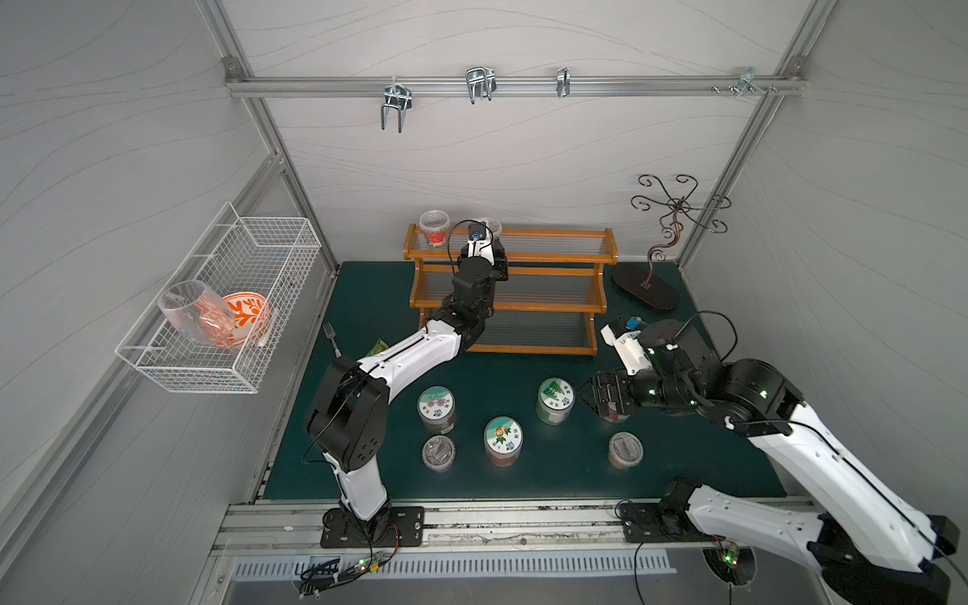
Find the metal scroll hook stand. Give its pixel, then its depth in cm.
(671, 223), 86.2 cm
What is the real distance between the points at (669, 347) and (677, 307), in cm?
74.6
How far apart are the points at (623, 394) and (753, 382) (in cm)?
17.3
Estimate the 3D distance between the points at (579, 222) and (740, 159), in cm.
44.2
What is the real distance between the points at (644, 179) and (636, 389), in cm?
64.8
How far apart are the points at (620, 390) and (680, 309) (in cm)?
69.7
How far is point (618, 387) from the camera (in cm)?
55.4
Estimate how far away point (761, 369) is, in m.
0.439
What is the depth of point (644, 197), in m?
0.953
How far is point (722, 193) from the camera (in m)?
1.047
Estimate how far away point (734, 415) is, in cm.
41.5
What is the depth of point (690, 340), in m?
0.461
